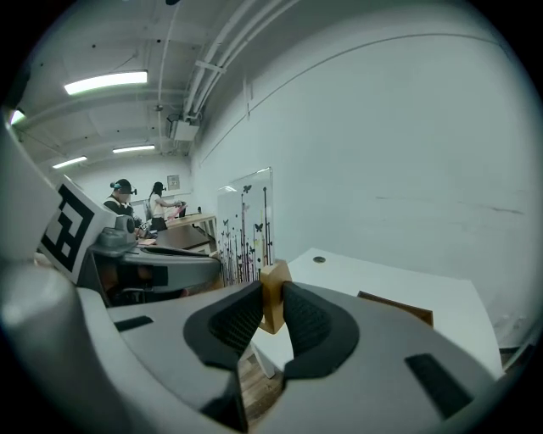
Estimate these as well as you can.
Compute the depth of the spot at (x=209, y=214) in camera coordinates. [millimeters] 2975 mm
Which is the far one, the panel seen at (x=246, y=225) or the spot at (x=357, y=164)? The spot at (x=357, y=164)
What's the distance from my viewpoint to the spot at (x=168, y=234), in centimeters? 141.3 cm
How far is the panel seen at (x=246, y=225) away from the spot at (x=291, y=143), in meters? 1.079 m
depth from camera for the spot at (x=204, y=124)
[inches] 102.7 in
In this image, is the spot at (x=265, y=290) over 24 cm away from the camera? Nope
